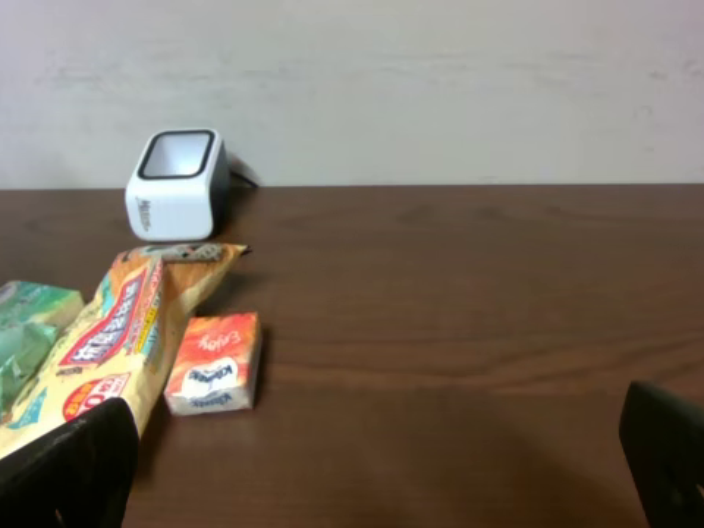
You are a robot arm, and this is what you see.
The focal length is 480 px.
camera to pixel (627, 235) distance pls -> 18.5 in
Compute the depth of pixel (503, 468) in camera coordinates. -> 10.3 in
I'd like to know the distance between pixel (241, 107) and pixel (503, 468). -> 19.3 in
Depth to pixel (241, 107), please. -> 22.8 in
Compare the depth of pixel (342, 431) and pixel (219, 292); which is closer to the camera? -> pixel (342, 431)
